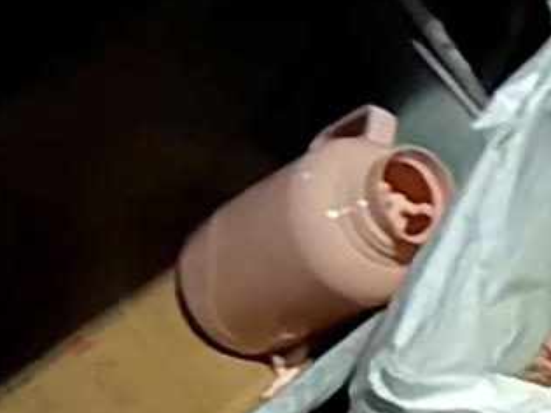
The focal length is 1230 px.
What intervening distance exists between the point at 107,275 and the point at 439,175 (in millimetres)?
424

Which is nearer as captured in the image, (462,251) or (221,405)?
(462,251)

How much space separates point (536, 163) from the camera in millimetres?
900

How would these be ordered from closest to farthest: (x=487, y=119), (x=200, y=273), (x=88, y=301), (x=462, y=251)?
(x=462, y=251), (x=487, y=119), (x=200, y=273), (x=88, y=301)

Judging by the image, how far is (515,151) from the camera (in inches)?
34.08

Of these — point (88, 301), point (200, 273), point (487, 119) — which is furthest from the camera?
point (88, 301)

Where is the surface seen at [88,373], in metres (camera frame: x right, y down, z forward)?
(-0.149, 0.133, 0.979)

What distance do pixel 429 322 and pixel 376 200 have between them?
12.0 centimetres

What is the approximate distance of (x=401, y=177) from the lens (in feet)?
2.792

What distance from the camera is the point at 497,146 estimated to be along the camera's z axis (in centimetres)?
84.6

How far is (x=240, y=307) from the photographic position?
95.7 centimetres

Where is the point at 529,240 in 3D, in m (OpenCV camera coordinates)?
(0.192, 0.026, 0.925)

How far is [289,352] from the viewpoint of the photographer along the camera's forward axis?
986 millimetres

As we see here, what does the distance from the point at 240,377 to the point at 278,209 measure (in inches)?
6.30

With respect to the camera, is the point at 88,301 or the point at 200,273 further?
the point at 88,301

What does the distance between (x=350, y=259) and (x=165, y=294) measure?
20.8cm

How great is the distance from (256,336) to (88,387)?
138 mm

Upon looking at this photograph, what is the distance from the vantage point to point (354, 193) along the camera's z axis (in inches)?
34.13

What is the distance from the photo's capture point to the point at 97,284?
116.2cm

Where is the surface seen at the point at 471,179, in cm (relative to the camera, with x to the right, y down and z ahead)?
(13.0, -1.8, 80.9)

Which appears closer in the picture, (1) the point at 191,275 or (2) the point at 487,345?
(2) the point at 487,345

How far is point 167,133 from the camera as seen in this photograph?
1.075 metres

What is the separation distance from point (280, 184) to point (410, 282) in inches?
7.14
